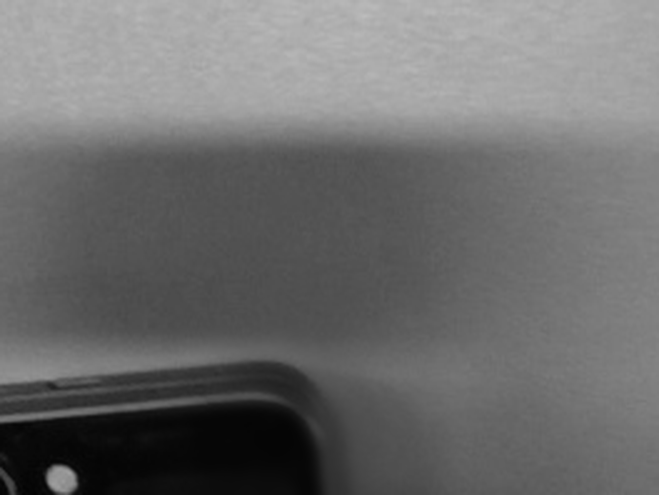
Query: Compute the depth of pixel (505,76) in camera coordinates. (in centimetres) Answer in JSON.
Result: {"result_cm": 13.4}
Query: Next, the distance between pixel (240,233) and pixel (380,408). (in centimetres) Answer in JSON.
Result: {"result_cm": 3.3}
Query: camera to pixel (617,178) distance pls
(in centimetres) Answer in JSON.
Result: {"result_cm": 13.7}
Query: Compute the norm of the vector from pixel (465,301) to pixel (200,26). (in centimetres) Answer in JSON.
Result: {"result_cm": 5.3}
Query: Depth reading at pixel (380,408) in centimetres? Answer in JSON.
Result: {"result_cm": 14.1}
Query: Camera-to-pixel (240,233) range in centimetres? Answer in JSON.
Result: {"result_cm": 13.6}
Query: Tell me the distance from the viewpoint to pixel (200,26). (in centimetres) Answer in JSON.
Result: {"result_cm": 13.1}
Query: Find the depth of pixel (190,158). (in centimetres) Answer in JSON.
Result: {"result_cm": 13.4}
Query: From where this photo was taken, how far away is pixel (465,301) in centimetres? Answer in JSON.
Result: {"result_cm": 13.9}
